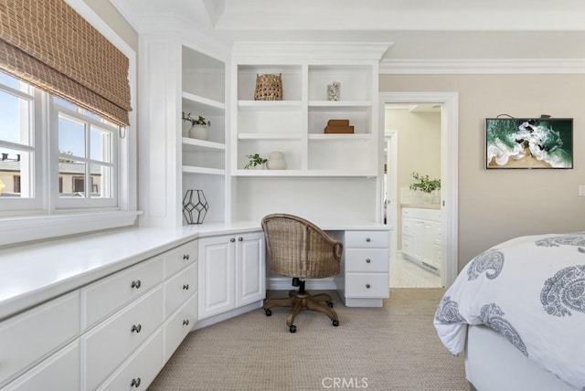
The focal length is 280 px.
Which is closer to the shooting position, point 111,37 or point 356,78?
point 111,37

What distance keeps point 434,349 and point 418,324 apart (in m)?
0.35

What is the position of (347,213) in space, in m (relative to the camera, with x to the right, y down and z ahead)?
(0.59, 0.19, 2.96)

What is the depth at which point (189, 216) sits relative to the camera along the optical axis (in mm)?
2564

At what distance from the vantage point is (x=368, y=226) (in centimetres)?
242

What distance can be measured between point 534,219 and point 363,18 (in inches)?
107

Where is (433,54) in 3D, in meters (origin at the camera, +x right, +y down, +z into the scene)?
(1.41, -1.41, 2.77)

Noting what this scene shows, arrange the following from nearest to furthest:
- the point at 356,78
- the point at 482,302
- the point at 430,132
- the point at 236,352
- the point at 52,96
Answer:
the point at 482,302
the point at 52,96
the point at 236,352
the point at 356,78
the point at 430,132

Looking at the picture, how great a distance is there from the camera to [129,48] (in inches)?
81.7

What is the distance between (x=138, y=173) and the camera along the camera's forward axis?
2230mm

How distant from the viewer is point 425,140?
15.5ft

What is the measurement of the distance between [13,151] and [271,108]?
6.43ft

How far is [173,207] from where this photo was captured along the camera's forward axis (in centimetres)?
224

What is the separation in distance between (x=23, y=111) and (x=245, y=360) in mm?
1773

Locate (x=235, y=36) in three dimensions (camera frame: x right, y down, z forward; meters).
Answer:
(-0.51, -1.42, 2.46)

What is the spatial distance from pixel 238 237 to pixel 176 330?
76 centimetres

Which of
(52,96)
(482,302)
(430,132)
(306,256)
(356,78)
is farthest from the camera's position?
(430,132)

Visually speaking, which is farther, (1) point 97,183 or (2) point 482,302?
(1) point 97,183

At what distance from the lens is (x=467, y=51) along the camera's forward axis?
2738mm

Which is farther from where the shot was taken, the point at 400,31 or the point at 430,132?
the point at 430,132

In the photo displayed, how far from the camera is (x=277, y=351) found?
177cm

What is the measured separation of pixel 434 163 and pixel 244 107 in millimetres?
3519

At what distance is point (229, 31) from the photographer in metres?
2.39
